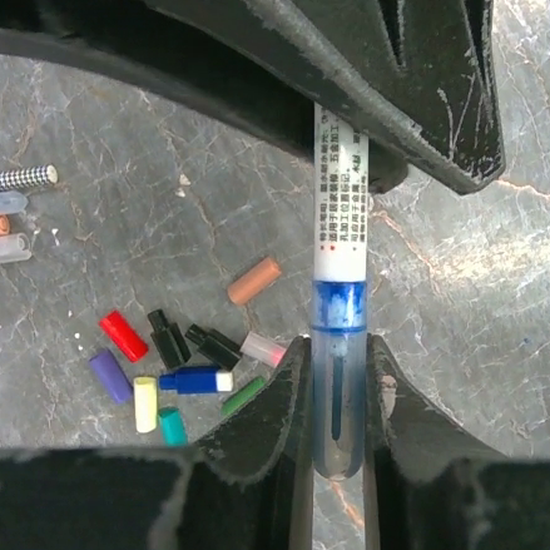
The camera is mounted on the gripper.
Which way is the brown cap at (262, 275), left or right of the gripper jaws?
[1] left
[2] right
[1] left
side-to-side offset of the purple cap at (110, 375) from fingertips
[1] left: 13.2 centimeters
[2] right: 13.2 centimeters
[1] left: 13.2 centimeters
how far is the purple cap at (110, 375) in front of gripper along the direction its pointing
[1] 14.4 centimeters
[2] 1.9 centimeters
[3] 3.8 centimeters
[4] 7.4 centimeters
[4] 7.4 centimeters
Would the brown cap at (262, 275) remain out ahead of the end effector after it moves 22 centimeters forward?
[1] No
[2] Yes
[1] No
